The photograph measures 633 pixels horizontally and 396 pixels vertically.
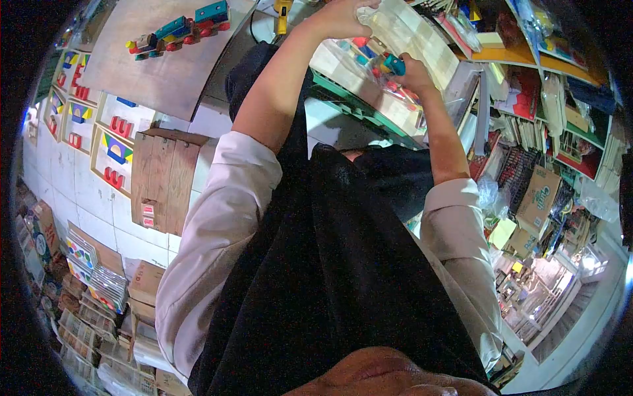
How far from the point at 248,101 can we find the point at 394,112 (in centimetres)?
45.5

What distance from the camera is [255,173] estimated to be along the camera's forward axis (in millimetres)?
240

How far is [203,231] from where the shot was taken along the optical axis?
0.176 metres

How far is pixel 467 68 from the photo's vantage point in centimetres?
48.2

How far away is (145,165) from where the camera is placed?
1.653 feet

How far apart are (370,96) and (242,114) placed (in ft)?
1.277

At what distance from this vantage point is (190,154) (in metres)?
0.559

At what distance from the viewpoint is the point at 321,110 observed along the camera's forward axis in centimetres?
78.0

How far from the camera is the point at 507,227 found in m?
1.097

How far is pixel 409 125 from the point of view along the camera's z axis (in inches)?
22.60

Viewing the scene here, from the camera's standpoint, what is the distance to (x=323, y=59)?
419 mm

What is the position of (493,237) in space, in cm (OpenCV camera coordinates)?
(123.9, 27.7, 109.5)

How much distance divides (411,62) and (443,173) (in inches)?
10.35

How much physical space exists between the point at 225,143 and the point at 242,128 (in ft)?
0.103

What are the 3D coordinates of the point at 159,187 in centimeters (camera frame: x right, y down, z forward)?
(-61.0, -4.9, 56.0)

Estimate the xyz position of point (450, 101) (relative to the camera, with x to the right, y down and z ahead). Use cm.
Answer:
(42.8, -33.9, 53.7)

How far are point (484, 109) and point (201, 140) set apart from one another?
94.0cm

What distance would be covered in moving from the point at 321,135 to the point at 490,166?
915 mm
